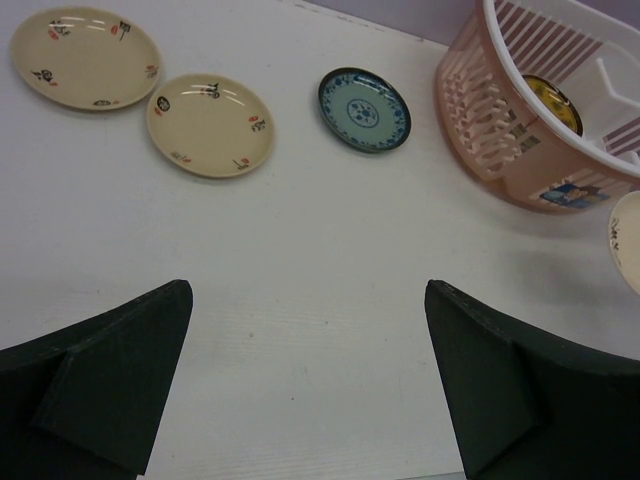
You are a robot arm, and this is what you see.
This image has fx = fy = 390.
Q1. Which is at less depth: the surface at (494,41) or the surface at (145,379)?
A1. the surface at (145,379)

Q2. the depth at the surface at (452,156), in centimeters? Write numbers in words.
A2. sixty-one centimetres

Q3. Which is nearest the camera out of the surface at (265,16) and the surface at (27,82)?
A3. the surface at (27,82)

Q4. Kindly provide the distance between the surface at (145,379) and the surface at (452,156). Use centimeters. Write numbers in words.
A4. fifty-eight centimetres

